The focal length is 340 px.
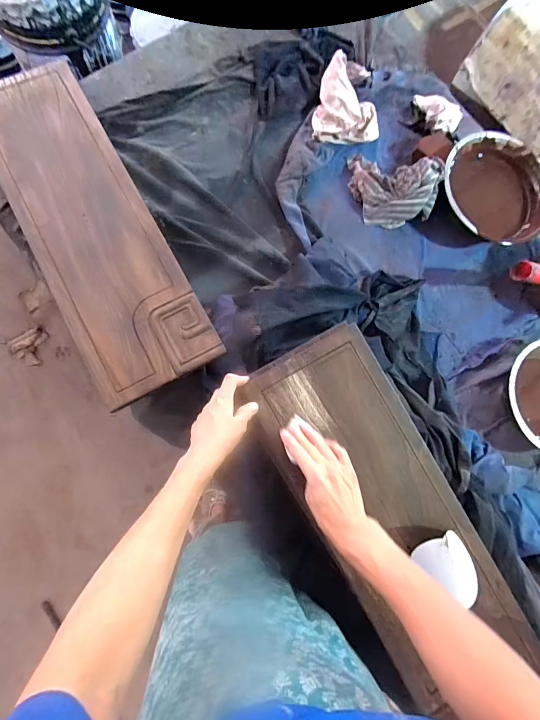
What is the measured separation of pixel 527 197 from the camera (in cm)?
75.1

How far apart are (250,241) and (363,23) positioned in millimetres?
650

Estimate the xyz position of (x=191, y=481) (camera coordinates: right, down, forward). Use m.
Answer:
(-0.091, 0.141, 0.389)

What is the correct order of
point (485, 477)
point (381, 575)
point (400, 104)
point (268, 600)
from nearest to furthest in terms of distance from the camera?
point (381, 575) → point (268, 600) → point (485, 477) → point (400, 104)

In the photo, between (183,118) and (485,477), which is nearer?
(485,477)

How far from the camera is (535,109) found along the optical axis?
1.44 m

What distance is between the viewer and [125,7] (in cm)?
120.4

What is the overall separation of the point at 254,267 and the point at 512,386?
55.5 centimetres

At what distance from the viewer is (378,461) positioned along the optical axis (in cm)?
53.2

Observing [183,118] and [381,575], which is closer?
[381,575]

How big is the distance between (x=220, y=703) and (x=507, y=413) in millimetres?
694

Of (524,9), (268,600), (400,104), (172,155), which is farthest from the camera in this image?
(524,9)

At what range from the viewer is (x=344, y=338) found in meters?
0.55

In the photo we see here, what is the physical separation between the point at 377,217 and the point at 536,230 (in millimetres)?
364

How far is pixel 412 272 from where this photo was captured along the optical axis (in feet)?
2.40

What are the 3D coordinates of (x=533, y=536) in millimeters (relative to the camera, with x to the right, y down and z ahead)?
(526, 352, 670)

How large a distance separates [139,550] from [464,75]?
2.17m

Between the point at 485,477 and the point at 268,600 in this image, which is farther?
the point at 485,477

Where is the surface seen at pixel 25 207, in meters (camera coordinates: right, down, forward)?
(-0.447, -0.279, 0.614)

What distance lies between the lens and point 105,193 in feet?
2.08

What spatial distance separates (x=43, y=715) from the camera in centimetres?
21.9

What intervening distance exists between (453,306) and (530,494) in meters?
0.41

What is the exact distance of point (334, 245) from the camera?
2.312 ft
